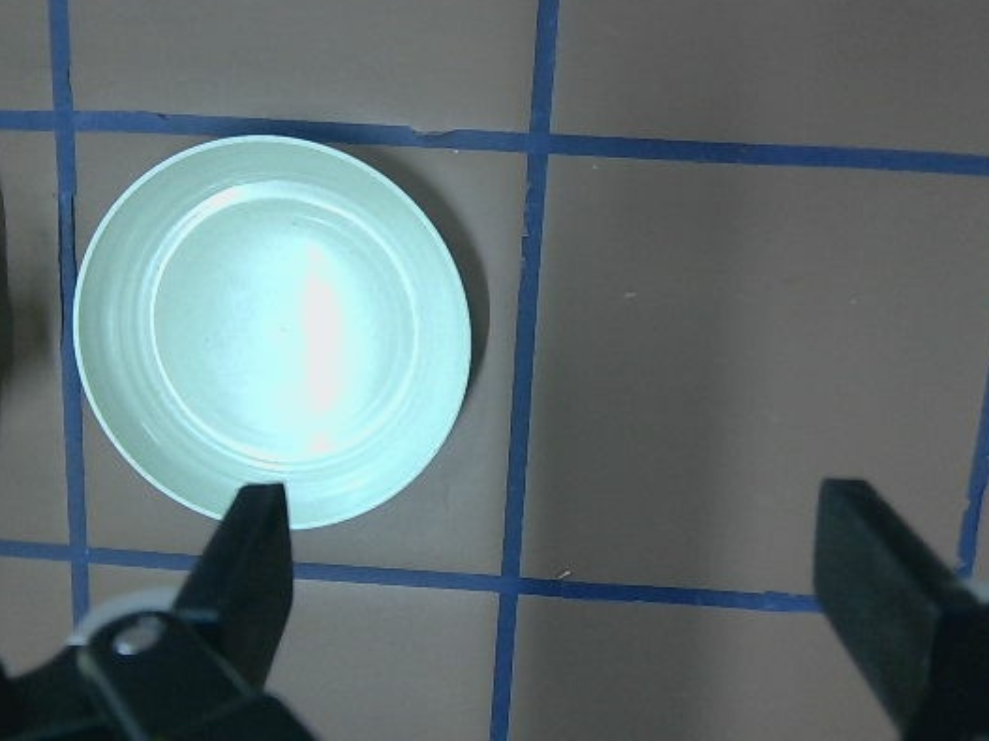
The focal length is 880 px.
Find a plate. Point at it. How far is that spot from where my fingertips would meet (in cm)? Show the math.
Where the fingertips would meet: at (550, 500), depth ≈ 15.9 cm
Plate: at (274, 331), depth ≈ 44.7 cm
Forward = object depth - fingertip depth = 44.7 - 15.9 = 28.8 cm
Right of the fingertips ≈ -12.0 cm
Down from the fingertips ≈ -1.7 cm
Distance = sqrt(forward^2 + right^2 + down^2) = sqrt(28.8^2 + (-12.0)^2 + (-1.7)^2) = 31.2 cm
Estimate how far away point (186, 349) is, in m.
0.449
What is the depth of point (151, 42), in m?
0.428
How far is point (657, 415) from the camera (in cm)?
45.3
